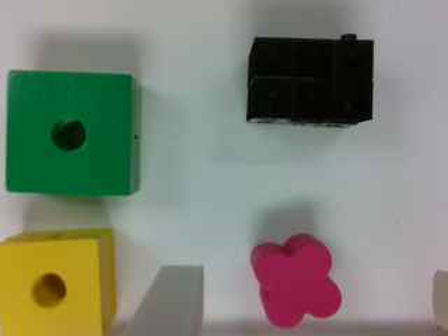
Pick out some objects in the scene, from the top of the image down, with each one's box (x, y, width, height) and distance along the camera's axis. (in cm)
1. black cube block: [335, 34, 39, 46]; 20.6 cm
2. black cube block: [248, 38, 46, 45]; 20.6 cm
3. black cube block: [294, 39, 41, 39]; 20.6 cm
4. green wooden cube: [6, 70, 134, 126]; 22.9 cm
5. black cube block: [248, 78, 46, 45]; 20.7 cm
6. black cube block: [293, 80, 40, 45]; 20.7 cm
7. black cube block: [333, 80, 39, 45]; 20.8 cm
8. yellow wooden cube: [0, 230, 116, 106]; 23.1 cm
9. pink flower-shaped block: [251, 234, 91, 94]; 22.1 cm

